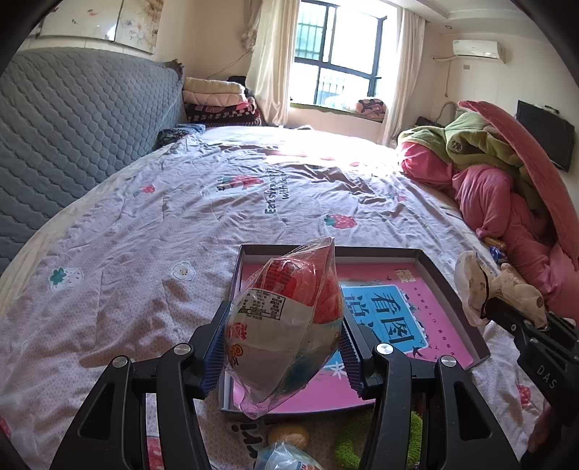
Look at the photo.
> hey which is further back, the small brown ball @ (290, 436) or the plastic-wrapped toy egg @ (286, 322)
small brown ball
> What distance separates the shallow box @ (446, 287) from the camera? In meters, please. Digits only.
0.273
> please estimate depth for pixel (385, 106)
In meters, please. Digits only.
2.353
> Compute the depth of pixel (372, 285) in camera coordinates. In meters, please. Digits only.
0.306
> Which sits in front relative to the camera, pixel (210, 209) or pixel (195, 282)?
pixel (195, 282)
> Which is nearer to us in this shot, pixel (322, 182) or pixel (316, 222)?
pixel (316, 222)
